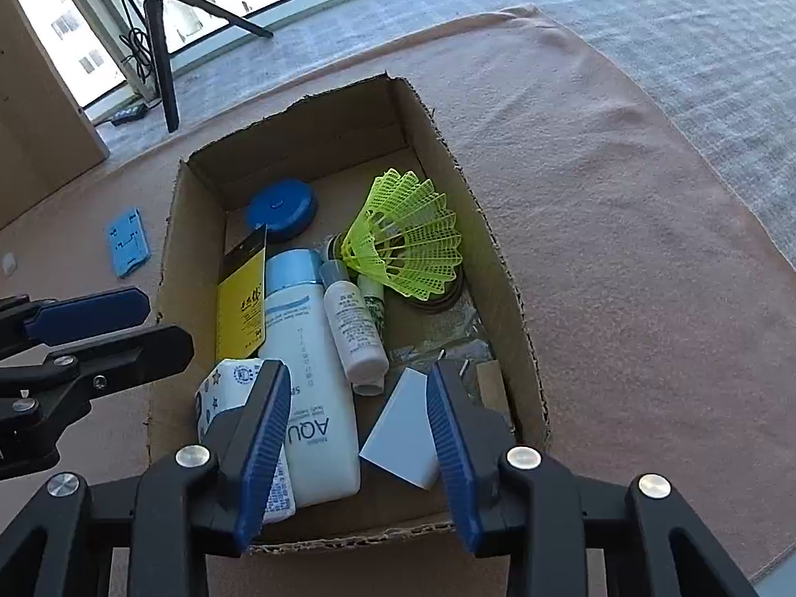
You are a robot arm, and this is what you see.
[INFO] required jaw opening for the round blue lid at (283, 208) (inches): 2
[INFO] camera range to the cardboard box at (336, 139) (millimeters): 306
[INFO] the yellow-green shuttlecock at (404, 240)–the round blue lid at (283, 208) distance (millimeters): 106
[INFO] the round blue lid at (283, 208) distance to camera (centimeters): 30
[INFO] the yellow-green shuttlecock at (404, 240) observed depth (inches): 9
